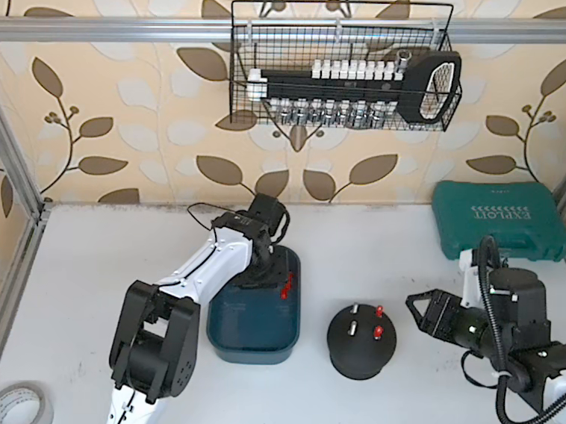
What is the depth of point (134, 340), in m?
0.666
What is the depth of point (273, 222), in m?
0.915
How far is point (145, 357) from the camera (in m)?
0.666
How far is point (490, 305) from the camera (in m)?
0.689
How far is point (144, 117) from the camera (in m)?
1.088
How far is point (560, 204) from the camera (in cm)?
122.4
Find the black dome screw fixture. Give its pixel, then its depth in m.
(349, 365), 0.940 m
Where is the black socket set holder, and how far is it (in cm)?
(426, 86), 85.3 cm
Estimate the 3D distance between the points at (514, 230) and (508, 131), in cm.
20.0
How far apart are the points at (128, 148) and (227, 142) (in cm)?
20.8
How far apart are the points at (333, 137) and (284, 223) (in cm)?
29.3
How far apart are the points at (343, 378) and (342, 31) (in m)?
0.591
